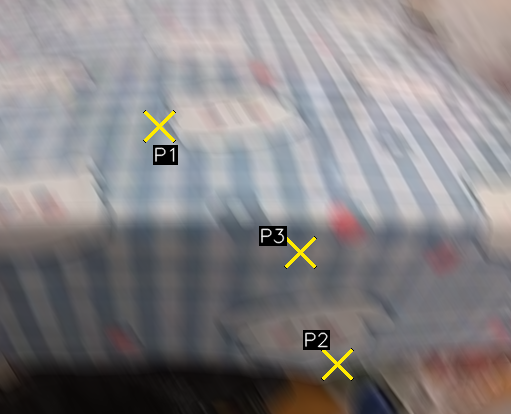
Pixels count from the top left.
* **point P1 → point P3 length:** 14cm
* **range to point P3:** 28cm
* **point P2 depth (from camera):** 38cm
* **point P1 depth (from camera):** 33cm
